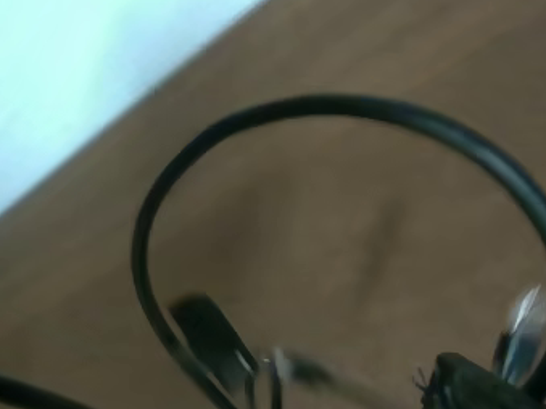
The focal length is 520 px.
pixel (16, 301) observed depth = 0.58 m
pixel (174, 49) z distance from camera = 0.48 m
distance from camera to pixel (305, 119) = 0.41 m
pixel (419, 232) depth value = 0.35 m
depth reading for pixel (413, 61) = 0.37 m
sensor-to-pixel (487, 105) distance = 0.34 m
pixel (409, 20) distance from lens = 0.38 m
